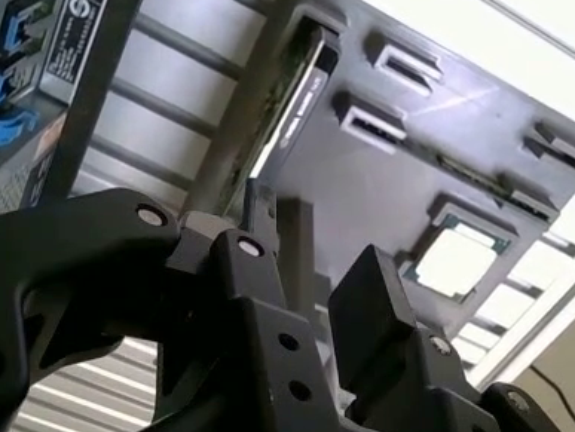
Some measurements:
1. From this vantage point, how far off is point [82, 125]? Tell me briefly.
34.0cm from the camera.
2. Is it the case that point [268, 351] is closer to the camera than point [488, 279]? Write 1 for yes and 0 for no.
1
3. Estimate how far from the lens point [201, 426] is. Answer in a sentence.
Point [201, 426] sits about 7.4cm away.
4. How far is point [349, 149] from where the picture was taken? Tell me briefly.
Roughly 35.7cm from the viewpoint.
5. Now find how far point [201, 426] is from point [349, 149]. Answer in a sentence.
It comes to 29.5cm.
6. Determine whether point [43, 420] is positioned farther from the camera than point [54, 156]. Write 1 for yes and 0 for no.
1
7. distance from point [488, 279] to point [43, 420]? Tell me briefly.
Somewhere around 37.3cm.
